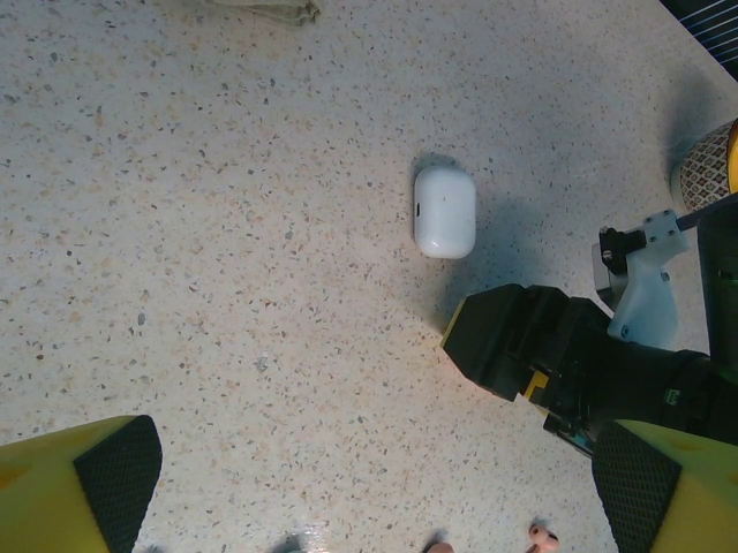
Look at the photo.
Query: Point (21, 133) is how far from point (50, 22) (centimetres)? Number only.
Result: 5.0
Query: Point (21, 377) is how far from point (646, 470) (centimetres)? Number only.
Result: 22.1
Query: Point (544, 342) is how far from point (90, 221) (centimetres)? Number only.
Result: 22.6
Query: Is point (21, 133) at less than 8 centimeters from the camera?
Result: no
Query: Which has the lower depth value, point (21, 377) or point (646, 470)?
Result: point (646, 470)
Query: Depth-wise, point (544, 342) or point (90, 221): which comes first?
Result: point (90, 221)
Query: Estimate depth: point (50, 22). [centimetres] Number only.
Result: 19.2
